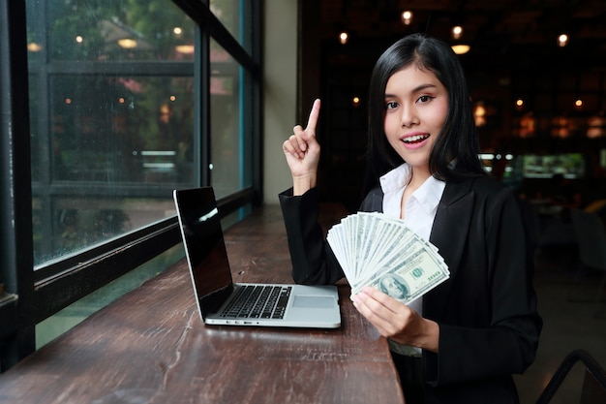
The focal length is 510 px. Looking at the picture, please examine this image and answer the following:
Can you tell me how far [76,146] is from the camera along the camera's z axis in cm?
139

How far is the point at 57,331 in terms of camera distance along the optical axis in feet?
3.75

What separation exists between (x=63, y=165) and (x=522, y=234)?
43.8 inches

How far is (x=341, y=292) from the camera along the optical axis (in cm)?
141

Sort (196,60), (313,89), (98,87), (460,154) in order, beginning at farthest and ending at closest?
(313,89), (196,60), (98,87), (460,154)

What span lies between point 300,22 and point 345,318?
12.6 feet

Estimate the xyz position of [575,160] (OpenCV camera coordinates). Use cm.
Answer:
(591, -90, 1111)

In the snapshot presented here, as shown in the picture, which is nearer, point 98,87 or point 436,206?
point 436,206

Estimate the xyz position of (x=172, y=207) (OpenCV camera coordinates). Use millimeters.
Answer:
(-549, 25, 2160)

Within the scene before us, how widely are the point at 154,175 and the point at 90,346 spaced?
1485 millimetres

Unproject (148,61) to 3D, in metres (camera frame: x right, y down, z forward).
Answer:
(-0.75, -0.68, 2.49)

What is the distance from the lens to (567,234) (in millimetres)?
5875

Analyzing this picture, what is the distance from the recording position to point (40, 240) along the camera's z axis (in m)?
1.11

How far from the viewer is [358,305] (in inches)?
38.2

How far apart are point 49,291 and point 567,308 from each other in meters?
4.55

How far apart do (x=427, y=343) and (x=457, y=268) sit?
0.74 ft

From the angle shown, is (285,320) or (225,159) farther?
(225,159)

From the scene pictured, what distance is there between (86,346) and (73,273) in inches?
8.9

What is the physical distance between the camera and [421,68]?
3.92ft

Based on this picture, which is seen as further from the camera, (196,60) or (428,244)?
(196,60)

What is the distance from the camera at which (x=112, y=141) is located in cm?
171

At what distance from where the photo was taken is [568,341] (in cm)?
368

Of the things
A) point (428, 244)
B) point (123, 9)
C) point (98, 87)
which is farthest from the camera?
point (123, 9)
